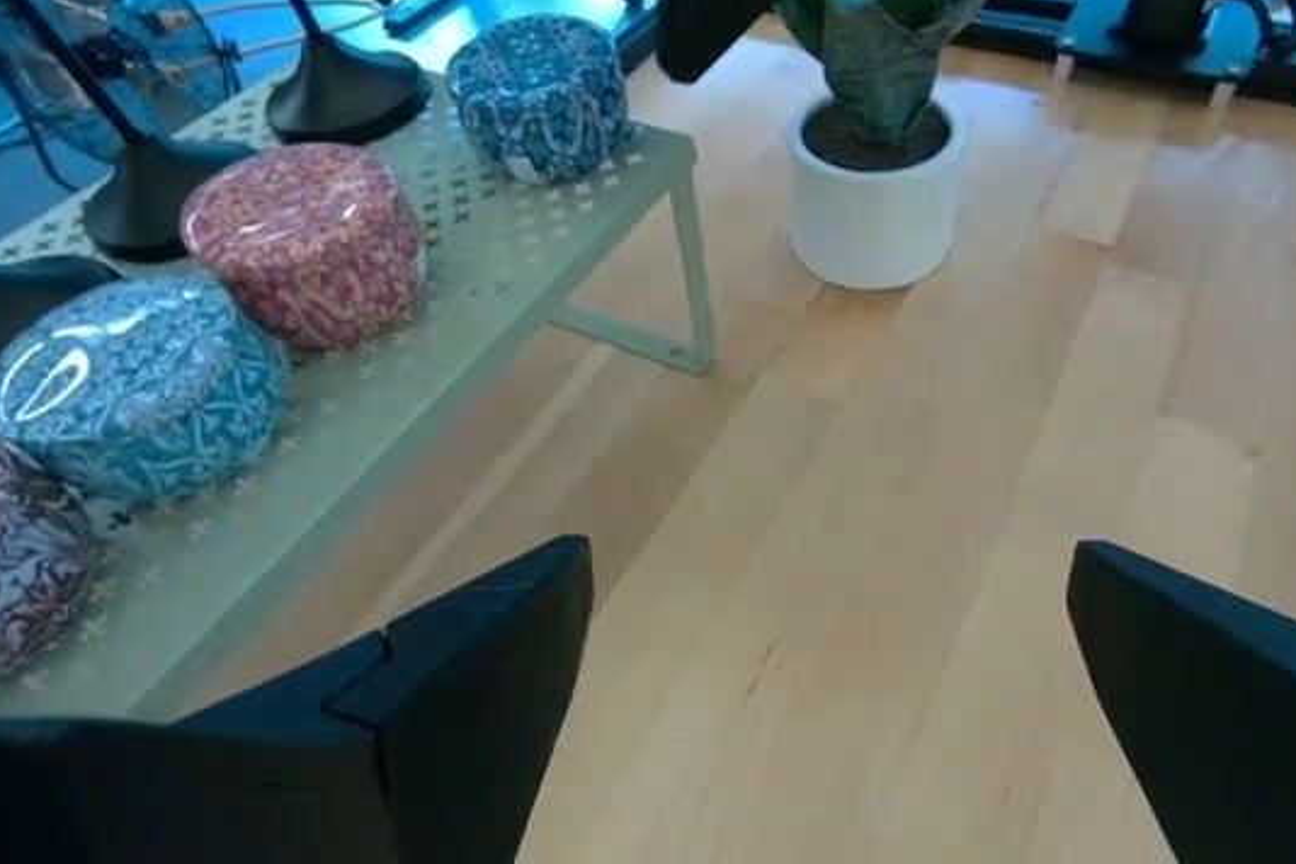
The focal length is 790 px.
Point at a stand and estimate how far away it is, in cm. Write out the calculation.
Position in the image: (350, 98)
Edges: (296, 67), (427, 90)
Apparent span = sqrt((427 - 296)^2 + (90 - 67)^2) = 133 px
Actual span: about 5.3 cm
Distance from the camera = focal length * actual span / apparent span = 790 * 5.3 / 133 = 31.5 cm
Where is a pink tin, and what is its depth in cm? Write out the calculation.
Position in the image: (302, 229)
Edges: (244, 162), (394, 320)
Apparent span = sqrt((394 - 244)^2 + (320 - 162)^2) = 218 px
Actual span: about 6.5 cm
Distance from the camera = focal length * actual span / apparent span = 790 * 6.5 / 218 = 23.6 cm
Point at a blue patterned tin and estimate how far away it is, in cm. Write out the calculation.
Position in the image: (134, 387)
Edges: (57, 309), (226, 477)
Apparent span = sqrt((226 - 57)^2 + (477 - 309)^2) = 238 px
Actual span: about 6.1 cm
Distance from the camera = focal length * actual span / apparent span = 790 * 6.1 / 238 = 20.2 cm
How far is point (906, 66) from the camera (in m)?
0.355
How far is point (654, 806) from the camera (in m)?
0.292
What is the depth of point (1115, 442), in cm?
37.5
